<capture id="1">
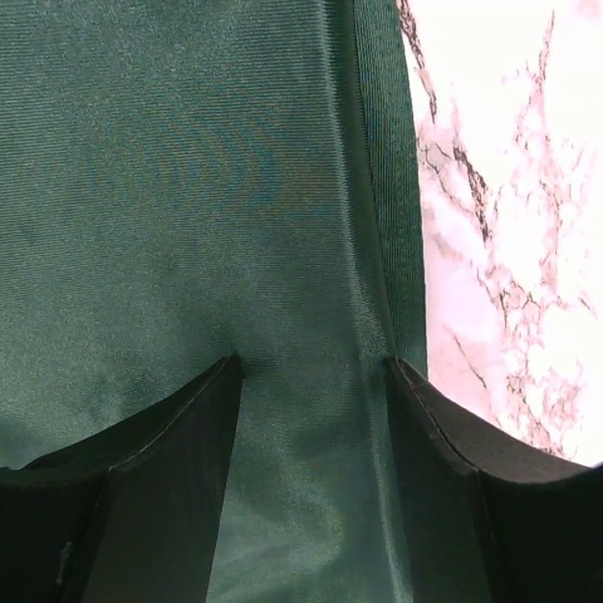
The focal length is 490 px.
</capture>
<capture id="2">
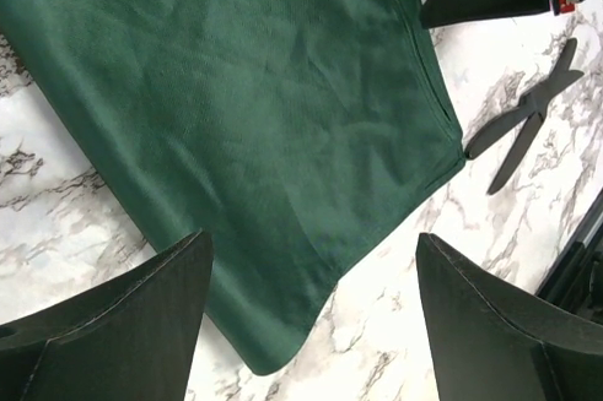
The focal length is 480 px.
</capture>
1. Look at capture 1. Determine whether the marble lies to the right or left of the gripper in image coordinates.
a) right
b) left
a
